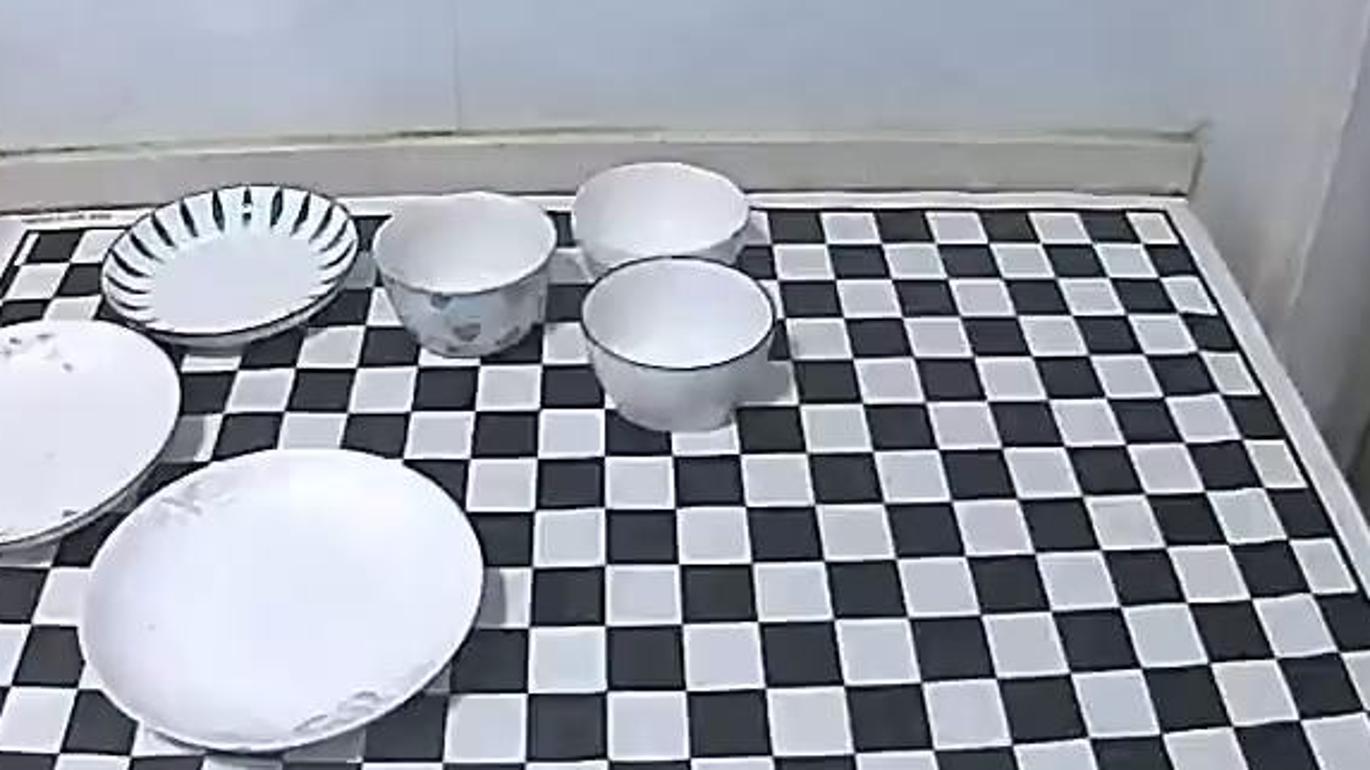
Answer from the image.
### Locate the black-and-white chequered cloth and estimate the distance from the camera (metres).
(866, 682), 0.729 m

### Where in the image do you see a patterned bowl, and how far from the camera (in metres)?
(465, 276), 0.936 m

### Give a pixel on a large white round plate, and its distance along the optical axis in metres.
(285, 599), 0.761 m

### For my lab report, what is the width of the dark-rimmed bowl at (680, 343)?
0.107 m

